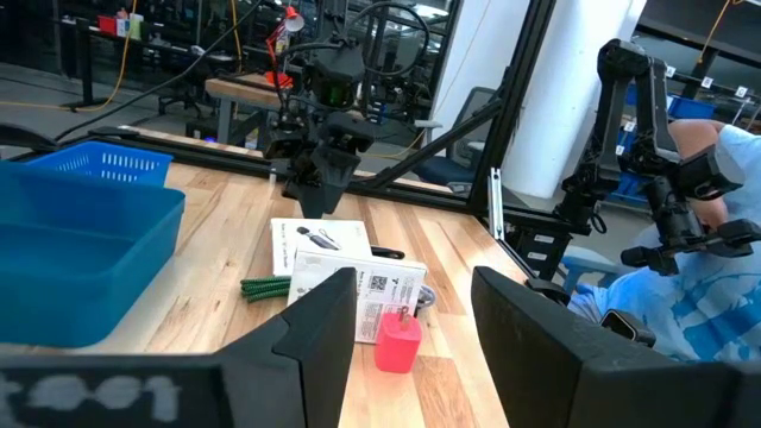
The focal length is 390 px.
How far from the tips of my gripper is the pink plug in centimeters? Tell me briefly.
Looks like 22.8 cm.
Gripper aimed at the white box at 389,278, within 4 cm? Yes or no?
No
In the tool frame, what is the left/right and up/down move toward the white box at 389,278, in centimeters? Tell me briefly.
The gripper should go 0.5 cm left and 10.7 cm down.
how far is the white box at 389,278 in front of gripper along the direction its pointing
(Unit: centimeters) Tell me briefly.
The white box at 389,278 is 19.7 cm ahead.
